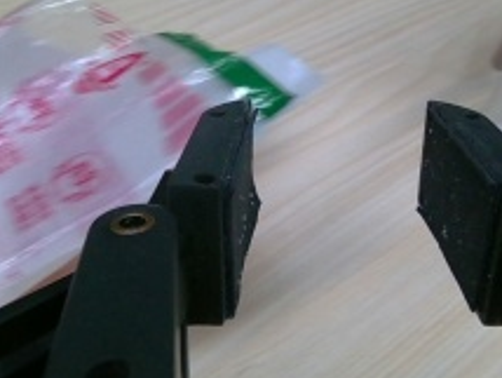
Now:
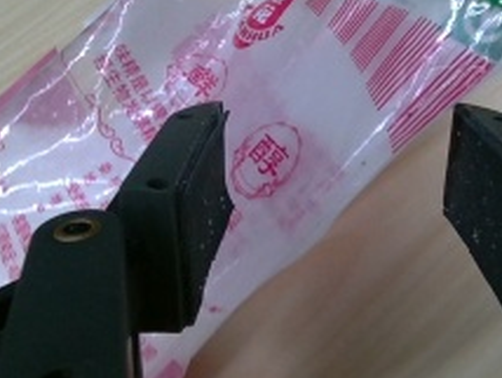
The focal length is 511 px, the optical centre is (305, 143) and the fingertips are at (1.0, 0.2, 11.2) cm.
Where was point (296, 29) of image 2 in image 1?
[127, 90]
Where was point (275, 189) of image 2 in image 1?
[82, 197]
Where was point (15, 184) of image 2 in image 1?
out of view
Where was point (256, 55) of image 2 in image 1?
[91, 100]
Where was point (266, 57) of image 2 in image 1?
[98, 104]
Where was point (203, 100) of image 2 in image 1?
[38, 124]
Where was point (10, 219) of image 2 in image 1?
out of view
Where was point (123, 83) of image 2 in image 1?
out of view
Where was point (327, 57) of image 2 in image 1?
[144, 115]
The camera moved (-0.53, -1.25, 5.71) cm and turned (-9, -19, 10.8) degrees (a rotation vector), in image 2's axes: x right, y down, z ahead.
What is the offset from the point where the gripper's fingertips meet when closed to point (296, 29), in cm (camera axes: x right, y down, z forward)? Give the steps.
In image 1: (127, 90)
Lens distortion: small, but there's too little parallax to triangulate reliably
Depth by eye ≈ 13.6 cm
Right of the camera = (x − centre x) × depth ÷ focal length = (296 − 305) × 13.6 ÷ 511 = -0.2 cm
Down from the camera = (y − centre y) × depth ÷ focal length = (29 − 143) × 13.6 ÷ 511 = -3.0 cm
From the fingertips = (right, down, depth) − fingertips = (-0.2, -3.0, 13.6) − (1.0, 0.2, 11.2) = (-1.2, -3.2, 2.4) cm
Between the fingers? no
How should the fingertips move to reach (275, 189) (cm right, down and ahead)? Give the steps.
In image 1: (82, 197)
Lens distortion: small
With the camera's turn undone = (82, 197) rotated by (9, 19, -10.8) degrees = (270, 137)
Shift in y = 137 − 189 = -52 px
Pixels from centre = 137 − 143 = -6 px
Depth = (focal length × move down − pixels from centre × move ahead) ÷ shift = (511 × (-1.25) − (-6) × 5.71) ÷ (-52) = (-638.75 − (-34.26)) ÷ (-52) = -604.49 ÷ (-52) = 11.6 cm
Right of the camera = (x − centre x) × depth ÷ focal length = (275 − 305) × 11.6 ÷ 511 = -0.7 cm
Down from the camera = (y − centre y) × depth ÷ focal length = (189 − 143) × 11.6 ÷ 511 = 1.0 cm
From the fingertips = (right, down, depth) − fingertips = (-0.7, 1.0, 11.6) − (1.0, 0.2, 11.2) = (-1.7, 0.8, 0.4) cm
Between the fingers? yes
